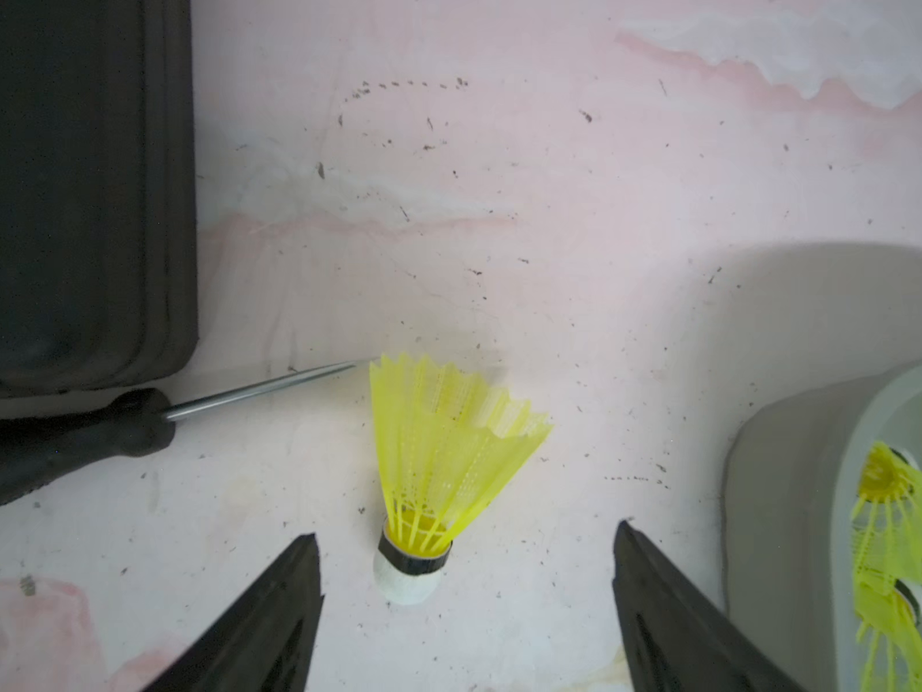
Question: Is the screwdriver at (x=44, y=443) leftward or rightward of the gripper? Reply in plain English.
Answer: To line up with the screwdriver at (x=44, y=443), the gripper must shift left.

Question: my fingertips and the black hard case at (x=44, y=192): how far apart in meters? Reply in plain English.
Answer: Distance from the fingertips to the black hard case at (x=44, y=192): 0.124 meters.

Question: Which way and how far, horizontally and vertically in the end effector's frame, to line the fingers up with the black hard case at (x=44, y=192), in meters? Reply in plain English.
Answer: Aligning the claw with the black hard case at (x=44, y=192) in the tool frame takes 0.093 meters to the left and 0.076 meters up.

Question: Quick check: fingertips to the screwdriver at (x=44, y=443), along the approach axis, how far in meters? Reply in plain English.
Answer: The remaining forward travel before the fingers are even with the screwdriver at (x=44, y=443) is 0.028 meters.

